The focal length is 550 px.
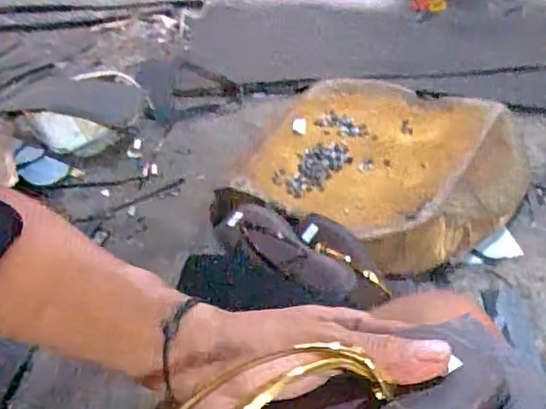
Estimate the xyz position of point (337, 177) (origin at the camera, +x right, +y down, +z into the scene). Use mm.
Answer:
(116, -45, 937)

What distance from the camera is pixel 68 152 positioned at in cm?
122.2

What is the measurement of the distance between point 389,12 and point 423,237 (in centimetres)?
101.4

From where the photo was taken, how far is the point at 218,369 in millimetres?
267

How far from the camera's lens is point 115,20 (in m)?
1.852

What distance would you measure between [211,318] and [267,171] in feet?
2.170

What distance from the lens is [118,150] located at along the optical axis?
1.223 meters

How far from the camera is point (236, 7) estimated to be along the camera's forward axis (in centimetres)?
181.0

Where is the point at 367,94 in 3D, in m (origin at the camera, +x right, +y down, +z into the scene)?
(0.203, -0.226, 1.129)

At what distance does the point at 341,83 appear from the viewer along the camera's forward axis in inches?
47.07

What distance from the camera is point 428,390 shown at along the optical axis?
231mm

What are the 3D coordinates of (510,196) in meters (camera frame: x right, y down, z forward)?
(0.398, -0.012, 0.857)

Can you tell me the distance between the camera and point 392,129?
3.356 ft

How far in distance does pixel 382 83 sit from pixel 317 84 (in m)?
0.179

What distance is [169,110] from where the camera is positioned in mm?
1362

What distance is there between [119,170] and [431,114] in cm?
63.9
